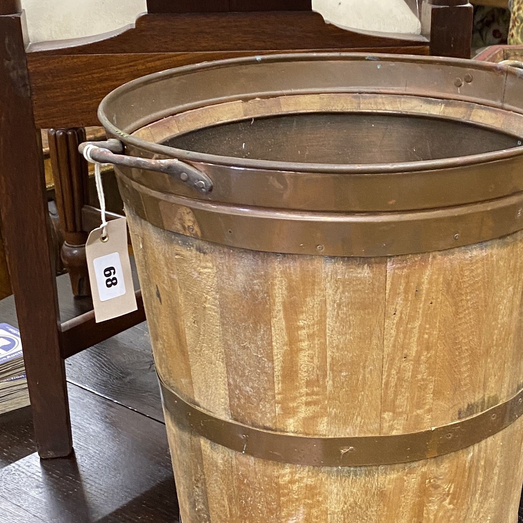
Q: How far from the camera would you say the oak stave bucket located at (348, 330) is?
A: 35.2 inches
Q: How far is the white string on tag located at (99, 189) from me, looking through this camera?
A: 38.4 inches
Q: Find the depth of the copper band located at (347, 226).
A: 33.8 inches
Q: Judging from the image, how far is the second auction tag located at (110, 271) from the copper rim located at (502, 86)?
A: 14.5 inches
